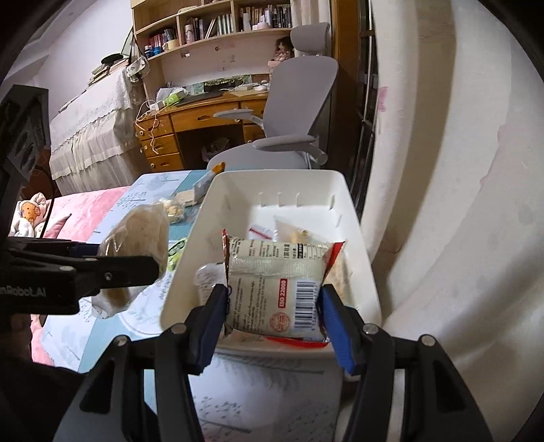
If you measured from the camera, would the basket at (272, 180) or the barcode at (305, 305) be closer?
Looking at the basket at (272, 180) and the barcode at (305, 305), the camera sits closer to the barcode.
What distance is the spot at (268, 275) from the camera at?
The distance between the camera and the spot at (268, 275) comes out to 4.5 inches.
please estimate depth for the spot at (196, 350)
As far as I can tell, the spot at (196, 350) is 2.6 inches from the camera.
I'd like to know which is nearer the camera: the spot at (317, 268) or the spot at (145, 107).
Of the two, the spot at (317, 268) and the spot at (145, 107), the one nearest the camera is the spot at (317, 268).
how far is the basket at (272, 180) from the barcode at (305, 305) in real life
A string stretched from the barcode at (305, 305) to the basket at (272, 180) would measure 12.9 inches.
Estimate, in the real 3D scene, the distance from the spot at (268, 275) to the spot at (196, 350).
Measured in 3D, the distance from the spot at (268, 275) to the spot at (196, 350) is 2.4 inches.
